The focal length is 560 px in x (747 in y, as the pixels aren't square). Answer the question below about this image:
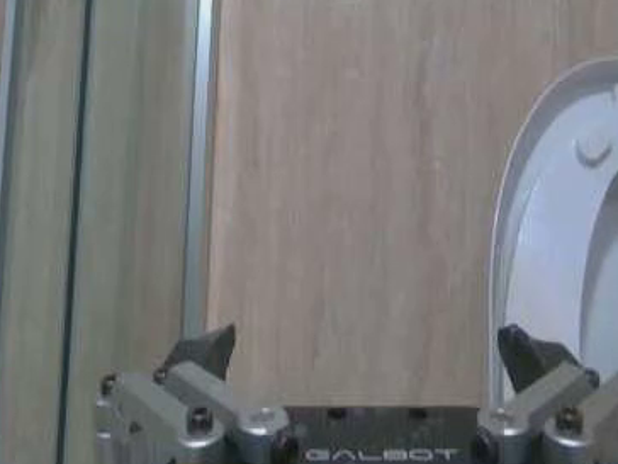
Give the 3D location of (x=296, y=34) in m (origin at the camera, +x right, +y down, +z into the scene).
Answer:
(-0.024, -0.257, 0.942)

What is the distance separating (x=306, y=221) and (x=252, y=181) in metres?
0.108

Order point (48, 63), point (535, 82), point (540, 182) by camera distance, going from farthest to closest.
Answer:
point (535, 82) → point (540, 182) → point (48, 63)

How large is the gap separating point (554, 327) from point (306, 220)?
0.461 meters

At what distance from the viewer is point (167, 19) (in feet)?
2.701

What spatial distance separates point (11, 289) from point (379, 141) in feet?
1.874

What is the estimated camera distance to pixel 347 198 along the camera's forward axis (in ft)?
3.071

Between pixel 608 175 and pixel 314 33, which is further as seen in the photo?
pixel 314 33

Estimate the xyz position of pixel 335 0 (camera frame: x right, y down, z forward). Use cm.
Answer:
(4.4, -30.1, 93.4)

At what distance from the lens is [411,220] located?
925mm

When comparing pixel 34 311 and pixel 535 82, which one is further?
pixel 535 82

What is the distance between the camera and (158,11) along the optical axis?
0.801m

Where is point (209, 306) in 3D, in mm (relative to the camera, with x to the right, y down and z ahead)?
(-169, 93, 958)

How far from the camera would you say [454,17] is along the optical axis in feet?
2.996

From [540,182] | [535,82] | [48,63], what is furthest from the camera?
[535,82]

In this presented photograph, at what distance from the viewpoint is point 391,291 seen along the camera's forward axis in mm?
924

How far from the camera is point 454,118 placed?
91.7 centimetres

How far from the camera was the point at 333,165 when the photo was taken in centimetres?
93.9

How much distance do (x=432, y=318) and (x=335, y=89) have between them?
0.334 metres

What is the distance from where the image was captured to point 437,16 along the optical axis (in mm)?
916

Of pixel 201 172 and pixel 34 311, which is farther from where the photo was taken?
pixel 201 172

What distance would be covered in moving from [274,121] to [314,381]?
1.102 ft

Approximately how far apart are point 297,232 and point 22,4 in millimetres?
528
